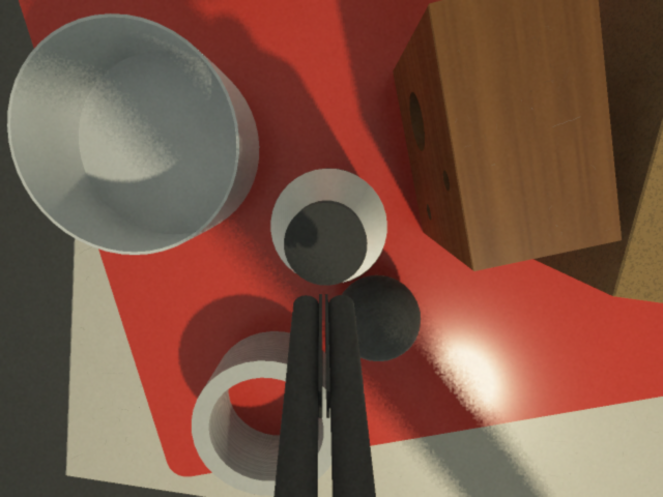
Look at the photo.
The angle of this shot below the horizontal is 79°.
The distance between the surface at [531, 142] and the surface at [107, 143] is 25.9 cm.
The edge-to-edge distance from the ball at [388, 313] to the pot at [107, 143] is 9.0 cm.
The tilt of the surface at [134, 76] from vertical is 90°.
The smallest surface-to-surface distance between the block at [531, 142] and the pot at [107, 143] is 9.5 cm.
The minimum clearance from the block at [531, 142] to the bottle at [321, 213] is 3.2 cm.
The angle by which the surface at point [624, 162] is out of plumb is 0°.
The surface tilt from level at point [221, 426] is 90°.
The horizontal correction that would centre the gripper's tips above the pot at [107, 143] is 12.5 cm.
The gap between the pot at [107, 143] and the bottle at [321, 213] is 2.9 cm.
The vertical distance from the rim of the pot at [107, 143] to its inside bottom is 5.6 cm.
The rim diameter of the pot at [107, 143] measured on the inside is 12.2 cm.
